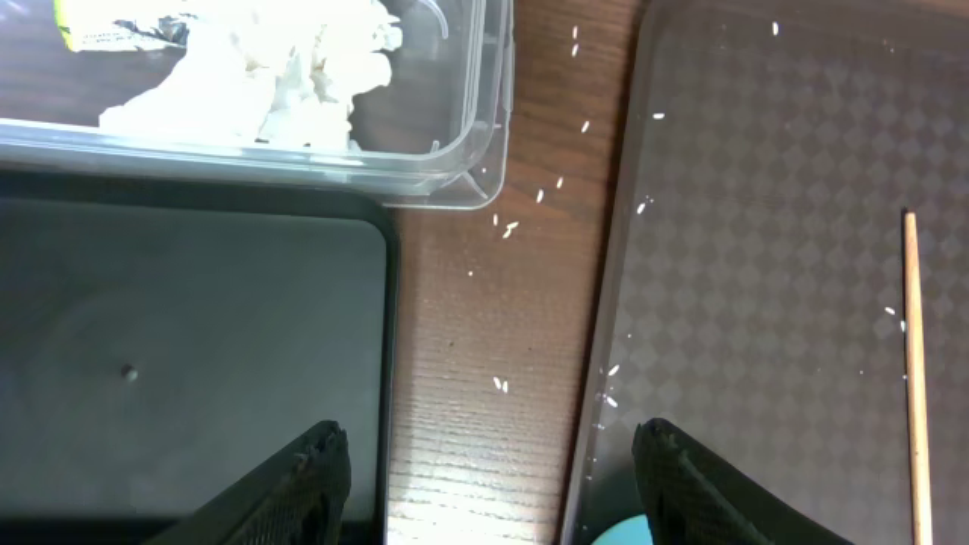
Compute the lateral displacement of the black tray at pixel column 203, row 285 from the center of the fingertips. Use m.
0.140 m left, more or less.
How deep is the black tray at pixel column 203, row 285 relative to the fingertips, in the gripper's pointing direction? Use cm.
Something like 14.4 cm.
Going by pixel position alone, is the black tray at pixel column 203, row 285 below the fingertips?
No.
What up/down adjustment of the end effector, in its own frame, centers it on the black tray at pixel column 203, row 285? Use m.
Go 0.040 m down.
